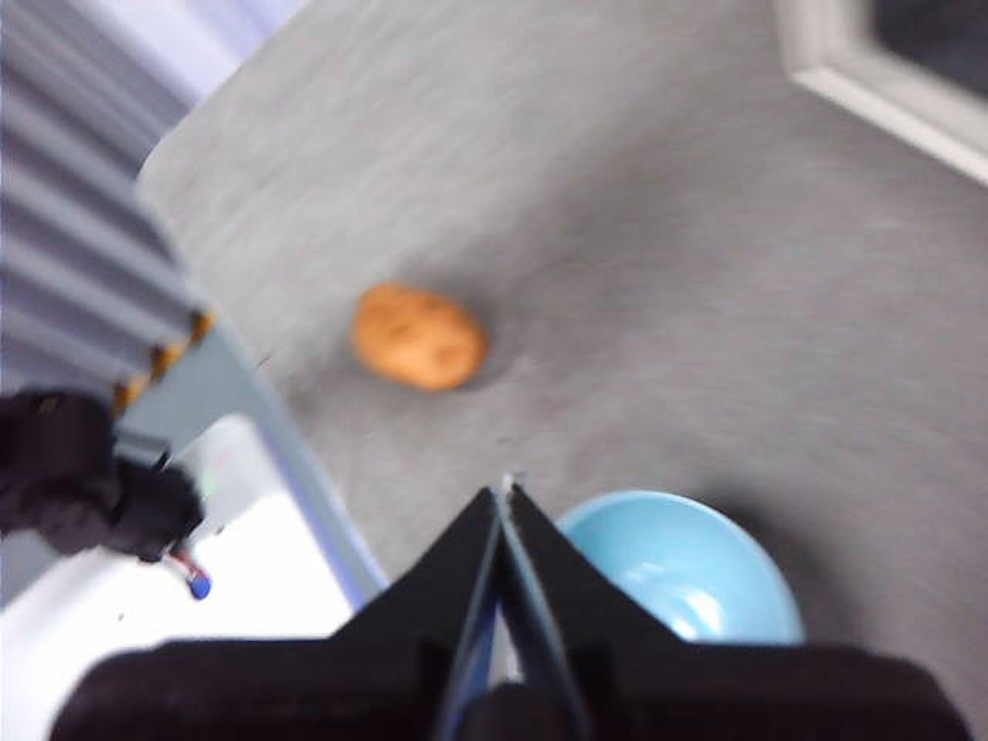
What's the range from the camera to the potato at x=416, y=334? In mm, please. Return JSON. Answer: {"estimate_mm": 422}
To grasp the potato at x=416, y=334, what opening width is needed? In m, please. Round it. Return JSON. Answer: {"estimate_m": 0.06}
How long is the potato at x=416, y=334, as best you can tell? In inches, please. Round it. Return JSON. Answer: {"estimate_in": 4}
